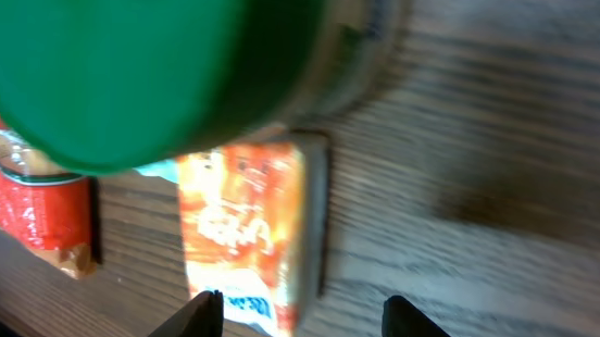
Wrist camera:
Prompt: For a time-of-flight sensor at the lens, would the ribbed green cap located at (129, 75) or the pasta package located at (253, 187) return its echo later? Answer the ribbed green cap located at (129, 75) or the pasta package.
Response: the pasta package

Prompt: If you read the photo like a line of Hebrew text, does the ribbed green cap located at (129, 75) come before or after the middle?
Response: after

